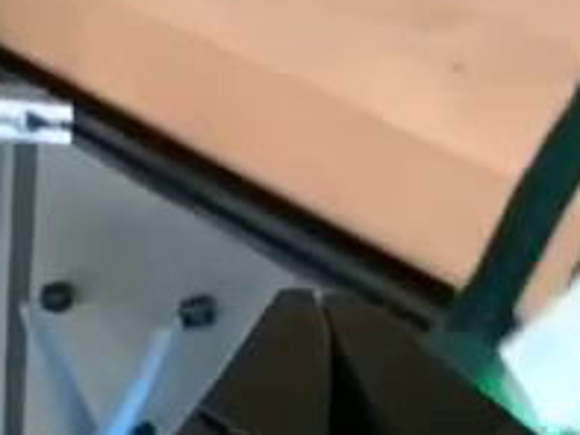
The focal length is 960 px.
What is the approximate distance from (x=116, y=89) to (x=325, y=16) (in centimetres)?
12.1

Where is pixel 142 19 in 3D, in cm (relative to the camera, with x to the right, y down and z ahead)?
(-6.2, -8.3, 39.3)

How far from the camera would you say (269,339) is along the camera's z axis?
90 mm

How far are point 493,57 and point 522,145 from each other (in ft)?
0.097

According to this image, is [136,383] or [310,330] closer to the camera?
[310,330]

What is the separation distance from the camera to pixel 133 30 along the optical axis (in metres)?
0.400

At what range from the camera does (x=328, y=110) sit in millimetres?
351

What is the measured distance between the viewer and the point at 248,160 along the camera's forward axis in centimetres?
38.3

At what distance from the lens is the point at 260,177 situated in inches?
15.06

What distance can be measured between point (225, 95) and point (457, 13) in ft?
0.357

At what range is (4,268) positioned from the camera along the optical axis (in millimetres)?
2006

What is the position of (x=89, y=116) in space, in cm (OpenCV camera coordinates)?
(-9.2, -4.7, 43.2)

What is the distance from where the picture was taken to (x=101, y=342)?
6.130ft

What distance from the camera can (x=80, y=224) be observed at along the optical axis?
5.910 feet

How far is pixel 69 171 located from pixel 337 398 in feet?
5.746

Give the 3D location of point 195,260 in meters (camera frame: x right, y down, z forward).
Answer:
(-0.164, 0.071, 1.641)

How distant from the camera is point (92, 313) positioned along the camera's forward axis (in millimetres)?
1860

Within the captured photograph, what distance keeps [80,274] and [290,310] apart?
1.803 metres

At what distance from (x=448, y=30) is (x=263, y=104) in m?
0.087
